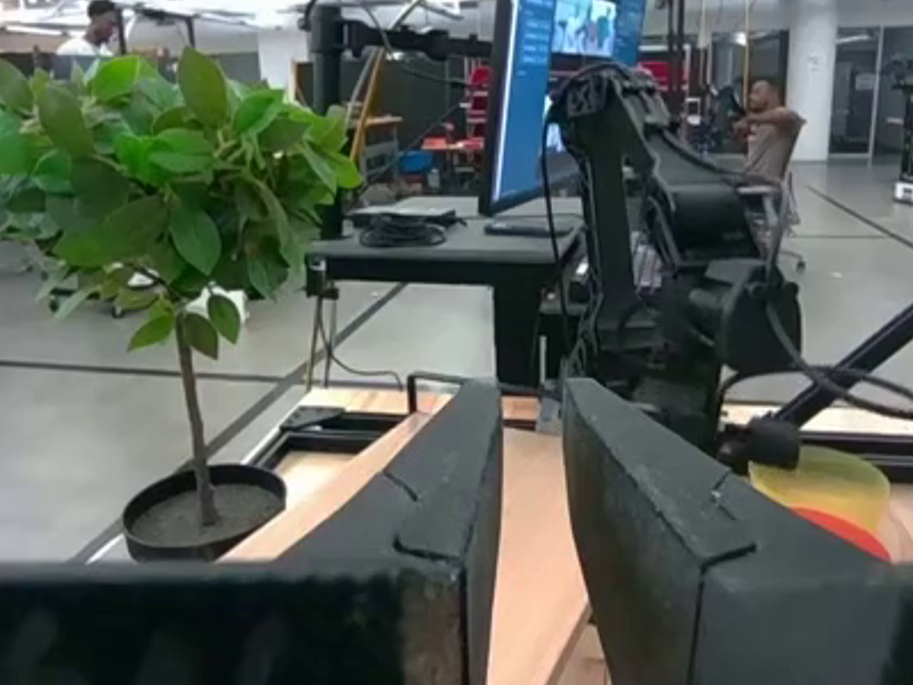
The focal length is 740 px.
* **fingertip plane to the plant seen at [165, 184]:** 29.8 cm
* **the plant seen at [165, 184] left/right of gripper:** Left
